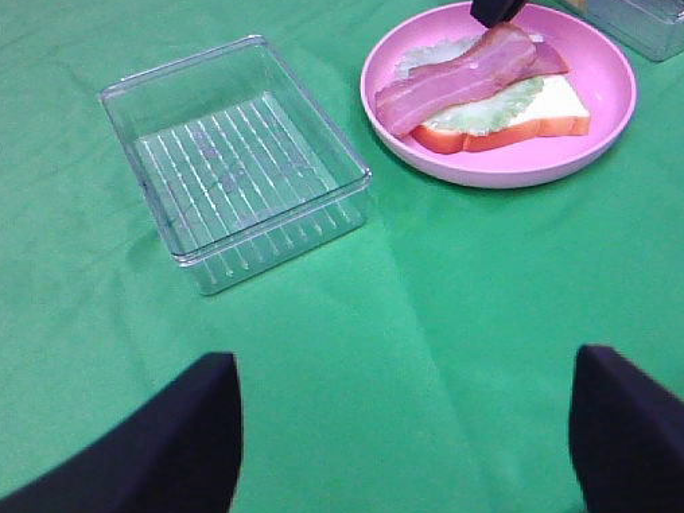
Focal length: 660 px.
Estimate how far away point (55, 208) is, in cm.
48.3
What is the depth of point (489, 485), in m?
0.347
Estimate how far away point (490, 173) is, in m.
0.454
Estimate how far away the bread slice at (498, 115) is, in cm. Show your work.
Physical size ≈ 12.9 cm
Opposite edges: (413, 129), (580, 102)
Size in the image = sqrt((580 - 413)^2 + (129 - 102)^2) = 169 px
Distance = focal length * physical size / size in the image = 660 * 12.9 / 169 = 50.4 cm
